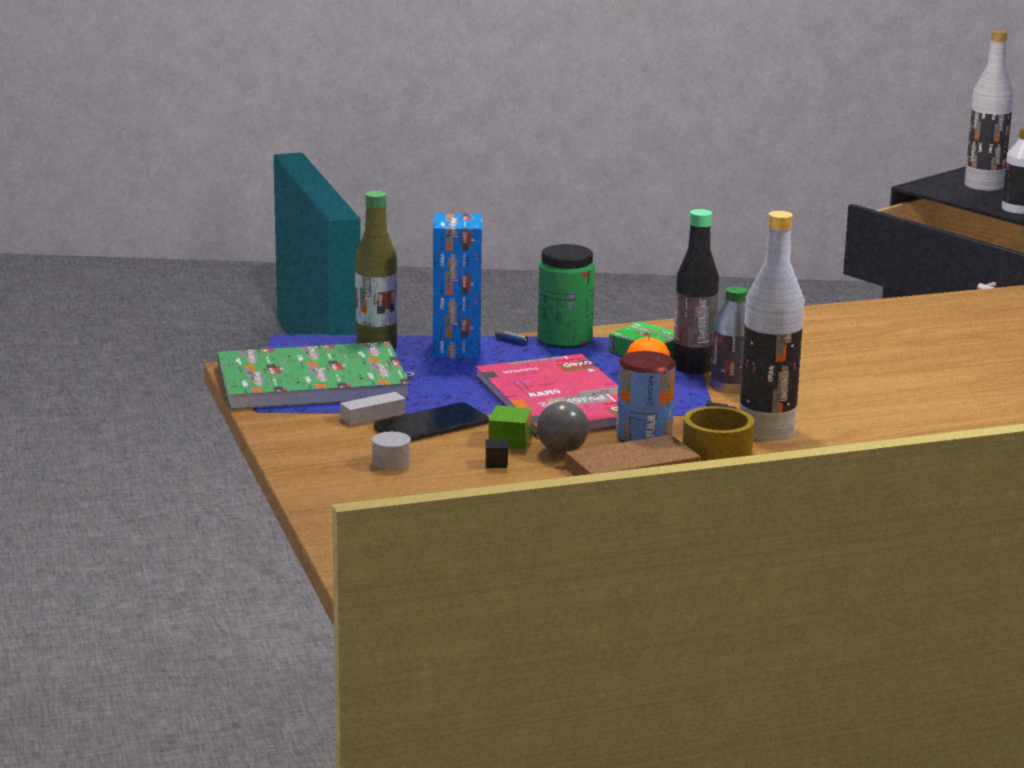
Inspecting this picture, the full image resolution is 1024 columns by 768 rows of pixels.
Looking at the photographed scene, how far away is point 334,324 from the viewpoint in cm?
501.2

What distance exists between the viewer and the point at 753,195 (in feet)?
19.387

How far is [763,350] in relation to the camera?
2812 mm

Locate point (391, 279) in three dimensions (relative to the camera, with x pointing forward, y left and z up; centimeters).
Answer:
(311.0, 17.4, 15.1)

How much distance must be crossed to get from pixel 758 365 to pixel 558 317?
42.0 cm

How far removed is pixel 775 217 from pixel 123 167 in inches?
138.81

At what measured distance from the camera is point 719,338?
2.992m

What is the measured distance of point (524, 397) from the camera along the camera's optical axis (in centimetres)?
294.5

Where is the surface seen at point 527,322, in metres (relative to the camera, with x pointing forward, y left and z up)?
(5.619, -0.040, 0.160)

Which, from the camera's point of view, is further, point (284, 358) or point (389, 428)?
point (284, 358)

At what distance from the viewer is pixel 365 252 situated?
3.093 metres

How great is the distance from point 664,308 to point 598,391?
2.793 meters

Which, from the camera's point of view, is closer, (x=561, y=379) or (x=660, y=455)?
(x=660, y=455)

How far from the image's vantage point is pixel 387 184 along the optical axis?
5.953 metres

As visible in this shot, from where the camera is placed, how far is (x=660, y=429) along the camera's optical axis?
282.1 centimetres

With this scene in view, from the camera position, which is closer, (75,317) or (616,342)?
(616,342)

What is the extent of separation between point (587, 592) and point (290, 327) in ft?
10.224
